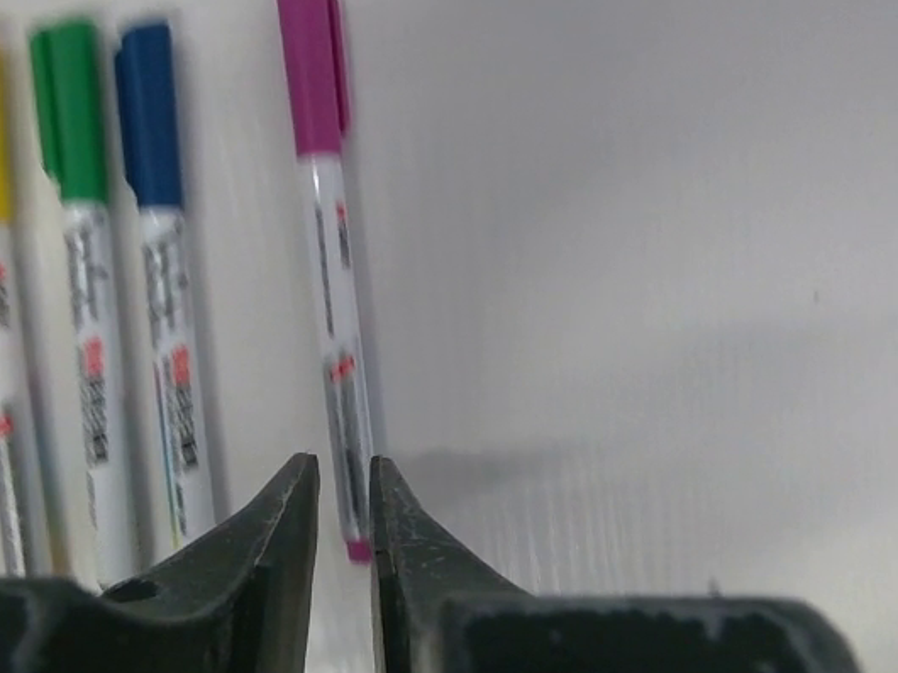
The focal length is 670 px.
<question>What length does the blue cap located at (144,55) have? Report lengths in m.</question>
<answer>0.04</answer>
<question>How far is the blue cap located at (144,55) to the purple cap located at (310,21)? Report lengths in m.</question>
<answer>0.04</answer>
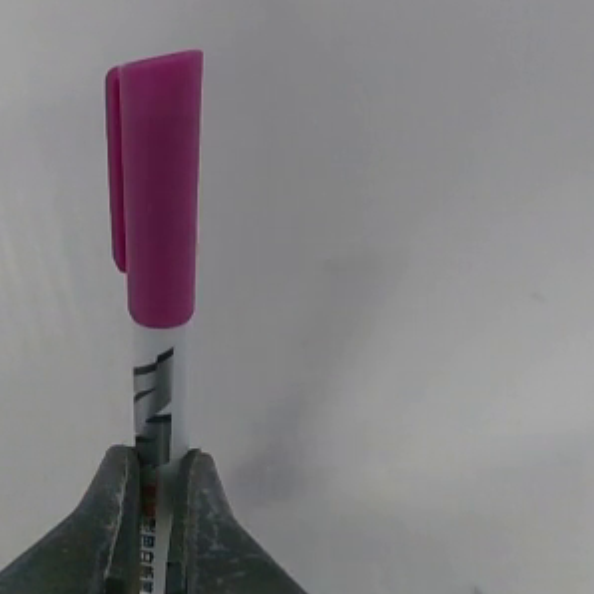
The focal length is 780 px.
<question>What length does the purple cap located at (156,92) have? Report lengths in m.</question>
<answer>0.04</answer>
